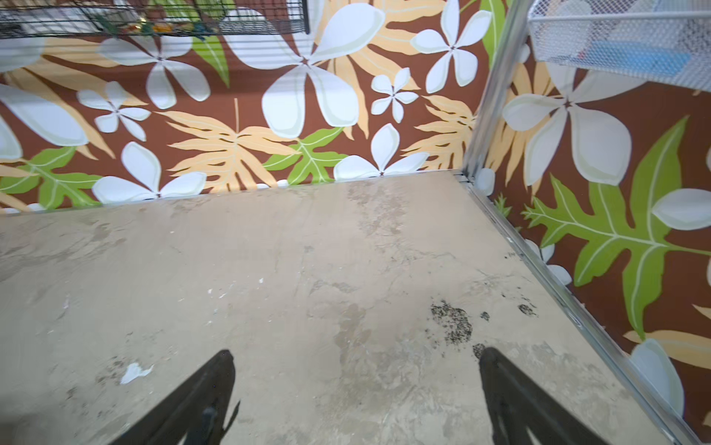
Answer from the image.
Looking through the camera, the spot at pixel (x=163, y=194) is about 55 centimeters away.
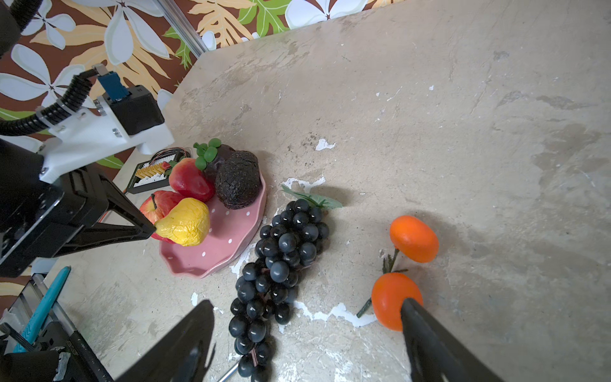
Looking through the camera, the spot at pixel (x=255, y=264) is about 23 centimeters away.
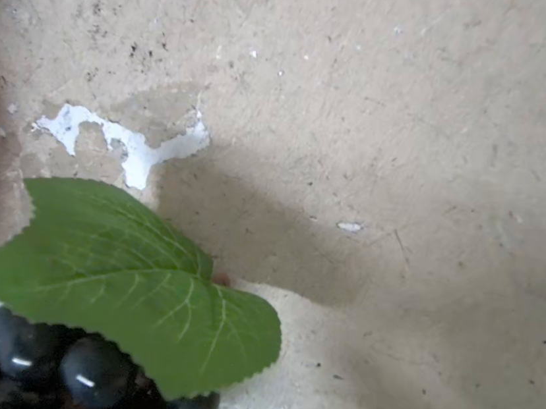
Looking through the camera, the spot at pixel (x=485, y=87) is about 14 centimeters away.
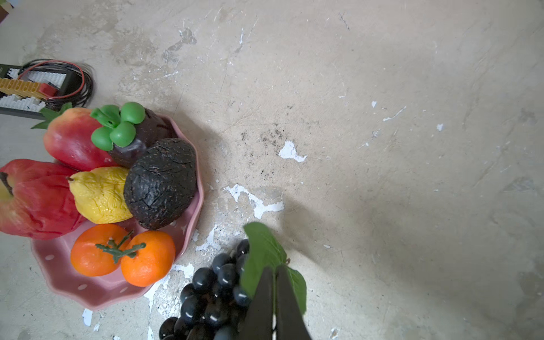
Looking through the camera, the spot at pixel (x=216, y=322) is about 14 centimeters away.
